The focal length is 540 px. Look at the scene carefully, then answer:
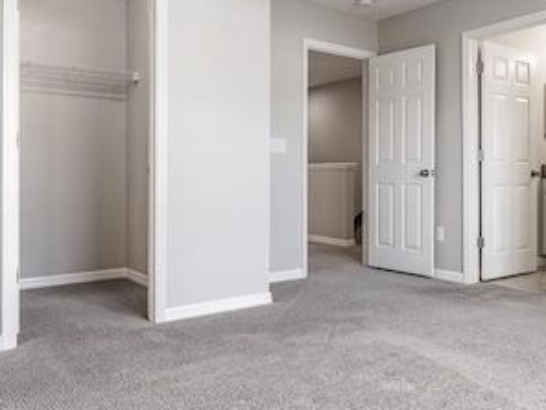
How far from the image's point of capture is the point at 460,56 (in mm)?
4386

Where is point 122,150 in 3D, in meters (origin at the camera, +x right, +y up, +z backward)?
(-1.32, 0.51, -5.15)

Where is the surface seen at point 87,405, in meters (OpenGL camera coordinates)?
(-0.68, -0.76, -2.22)

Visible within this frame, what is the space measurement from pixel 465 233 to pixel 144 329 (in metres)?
2.63

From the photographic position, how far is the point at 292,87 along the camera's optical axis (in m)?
4.78

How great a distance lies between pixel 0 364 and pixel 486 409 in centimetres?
220

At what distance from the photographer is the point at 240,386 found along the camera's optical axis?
7.63ft

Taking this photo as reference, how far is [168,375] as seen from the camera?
251cm

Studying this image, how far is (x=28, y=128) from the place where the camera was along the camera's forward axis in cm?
476

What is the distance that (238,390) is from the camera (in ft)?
7.50

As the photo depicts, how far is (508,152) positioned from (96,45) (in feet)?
12.3

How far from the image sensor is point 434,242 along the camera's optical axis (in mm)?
4662

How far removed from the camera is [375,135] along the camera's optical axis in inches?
203

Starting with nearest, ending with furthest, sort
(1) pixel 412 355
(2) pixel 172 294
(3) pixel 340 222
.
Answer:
(1) pixel 412 355 < (2) pixel 172 294 < (3) pixel 340 222

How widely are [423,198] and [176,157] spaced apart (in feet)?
7.55

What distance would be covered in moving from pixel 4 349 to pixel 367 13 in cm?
400

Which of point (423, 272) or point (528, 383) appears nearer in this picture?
point (528, 383)

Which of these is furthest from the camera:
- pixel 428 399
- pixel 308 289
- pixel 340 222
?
pixel 340 222

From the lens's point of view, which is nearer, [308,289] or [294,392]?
[294,392]

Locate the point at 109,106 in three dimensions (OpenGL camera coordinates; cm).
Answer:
(-141, 90, -507)

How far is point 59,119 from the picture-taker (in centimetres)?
487

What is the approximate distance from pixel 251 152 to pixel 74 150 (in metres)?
1.93

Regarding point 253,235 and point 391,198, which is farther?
point 391,198
